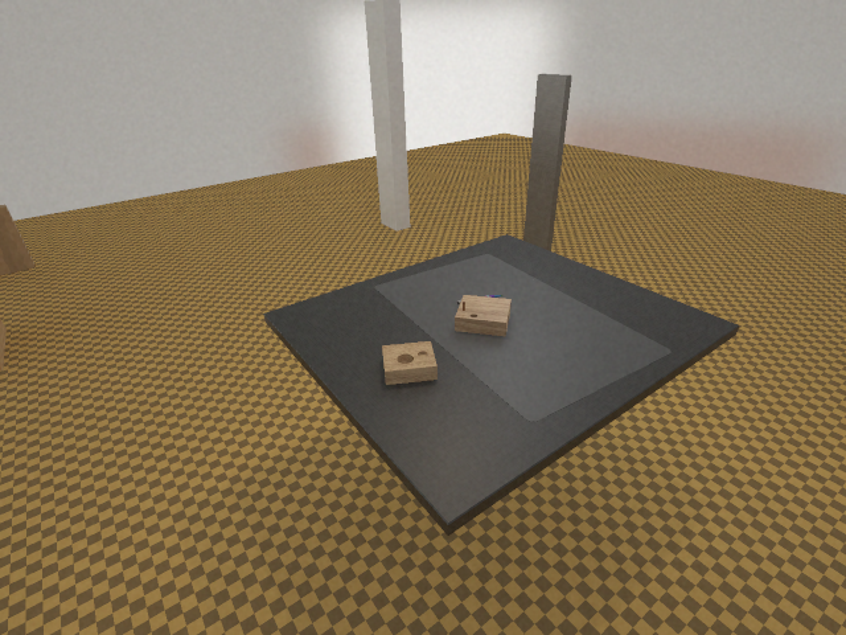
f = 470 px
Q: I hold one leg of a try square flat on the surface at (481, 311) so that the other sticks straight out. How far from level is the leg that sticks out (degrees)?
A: 89
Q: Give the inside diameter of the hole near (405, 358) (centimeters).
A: 3.5
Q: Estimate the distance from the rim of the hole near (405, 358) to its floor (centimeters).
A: 1.7
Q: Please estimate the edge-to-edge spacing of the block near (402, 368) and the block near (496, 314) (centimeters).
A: 10.8
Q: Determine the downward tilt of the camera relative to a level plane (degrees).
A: 31
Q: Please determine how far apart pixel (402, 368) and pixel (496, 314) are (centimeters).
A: 28.9
